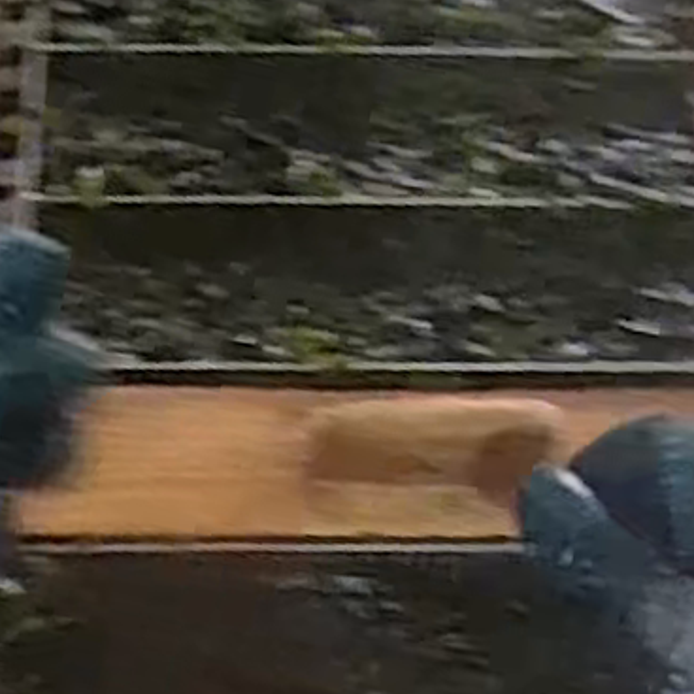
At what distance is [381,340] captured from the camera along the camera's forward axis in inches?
17.29

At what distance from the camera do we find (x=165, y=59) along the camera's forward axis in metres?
0.478

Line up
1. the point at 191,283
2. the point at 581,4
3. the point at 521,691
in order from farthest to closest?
the point at 581,4
the point at 191,283
the point at 521,691

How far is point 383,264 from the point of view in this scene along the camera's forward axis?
17.80 inches

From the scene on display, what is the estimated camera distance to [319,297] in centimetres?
44.5

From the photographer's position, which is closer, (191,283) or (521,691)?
(521,691)

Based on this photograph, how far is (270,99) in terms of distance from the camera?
1.561 ft

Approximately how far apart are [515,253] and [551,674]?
141 millimetres

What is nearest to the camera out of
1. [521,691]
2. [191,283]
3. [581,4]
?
[521,691]

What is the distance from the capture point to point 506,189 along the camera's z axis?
0.464m

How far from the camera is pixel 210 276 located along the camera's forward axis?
442mm

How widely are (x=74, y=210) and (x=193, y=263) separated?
0.136ft

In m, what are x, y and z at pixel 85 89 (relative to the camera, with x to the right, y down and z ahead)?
(-0.089, -0.088, 0.469)

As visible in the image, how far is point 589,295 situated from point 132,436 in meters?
0.158

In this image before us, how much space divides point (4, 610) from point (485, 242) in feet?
0.647

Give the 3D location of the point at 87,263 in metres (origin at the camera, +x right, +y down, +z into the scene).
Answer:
(-0.083, -0.027, 0.432)

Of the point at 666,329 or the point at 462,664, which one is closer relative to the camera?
the point at 462,664

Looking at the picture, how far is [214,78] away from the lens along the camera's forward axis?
47.7 cm

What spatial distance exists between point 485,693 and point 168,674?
0.095 meters

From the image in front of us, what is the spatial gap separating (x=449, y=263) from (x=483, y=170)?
3.7 cm

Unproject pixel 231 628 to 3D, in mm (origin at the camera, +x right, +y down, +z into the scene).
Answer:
(-35, 85, 400)

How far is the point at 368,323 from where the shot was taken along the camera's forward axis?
0.442m
